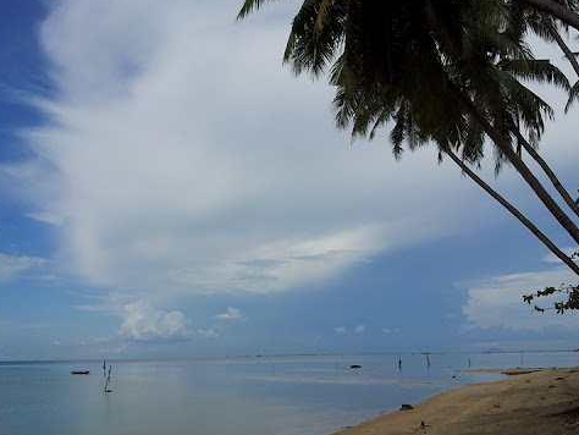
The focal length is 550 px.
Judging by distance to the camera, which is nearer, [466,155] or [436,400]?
[466,155]

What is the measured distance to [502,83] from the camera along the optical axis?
560 inches

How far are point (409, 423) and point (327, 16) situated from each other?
15.3 m

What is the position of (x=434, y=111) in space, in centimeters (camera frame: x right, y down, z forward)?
(313, -228, 1219)

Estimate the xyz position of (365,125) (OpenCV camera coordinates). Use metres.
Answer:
(2.15, -2.60, 15.82)

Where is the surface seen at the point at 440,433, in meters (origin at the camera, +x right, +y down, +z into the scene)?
(4.30, 6.16, 15.51)

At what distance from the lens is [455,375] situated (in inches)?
2338

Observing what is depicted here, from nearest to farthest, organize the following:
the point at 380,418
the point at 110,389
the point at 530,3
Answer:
the point at 530,3
the point at 380,418
the point at 110,389

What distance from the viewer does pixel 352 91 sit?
35.8 feet

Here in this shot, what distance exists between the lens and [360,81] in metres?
11.6

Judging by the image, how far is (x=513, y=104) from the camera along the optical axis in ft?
52.7

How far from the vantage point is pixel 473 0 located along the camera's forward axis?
37.3ft

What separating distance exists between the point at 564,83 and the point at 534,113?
1655 millimetres

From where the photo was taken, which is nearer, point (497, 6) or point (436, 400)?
point (497, 6)

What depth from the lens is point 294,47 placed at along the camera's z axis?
11.3 meters

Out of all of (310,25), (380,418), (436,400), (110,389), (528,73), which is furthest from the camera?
(110,389)

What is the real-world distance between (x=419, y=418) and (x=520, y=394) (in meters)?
5.99

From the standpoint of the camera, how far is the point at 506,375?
5278 centimetres

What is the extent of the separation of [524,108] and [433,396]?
21.8 meters

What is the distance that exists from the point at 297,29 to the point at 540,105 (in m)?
9.31

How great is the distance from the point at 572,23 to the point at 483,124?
180 inches

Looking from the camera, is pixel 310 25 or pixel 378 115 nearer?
pixel 310 25

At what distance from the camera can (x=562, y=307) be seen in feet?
40.9
